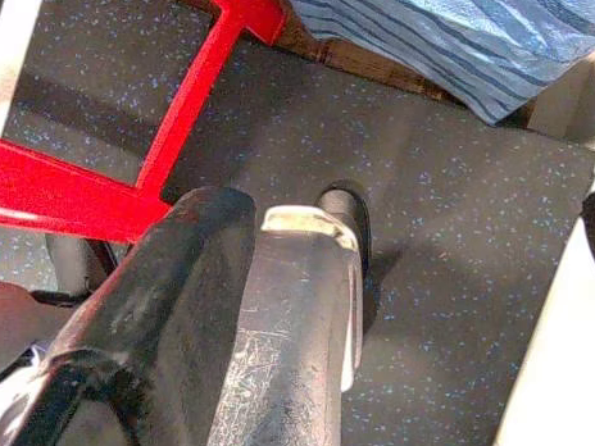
From this vantage point, how far off is the point at (481, 12)?

Approximately 31.1 cm

Along the viewing direction, how far away is the point at (126, 101)?

Approximately 64.9 cm

How far away from the viewer does the point at (445, 277) sit?

Approximately 61.8 cm

Taking depth into account, what's the distance between the point at (63, 17) and the point at (214, 174)?

Approximately 26.6 cm

What's the length of the vector from the point at (546, 256) to the point at (126, 101)?

Approximately 54.1 cm

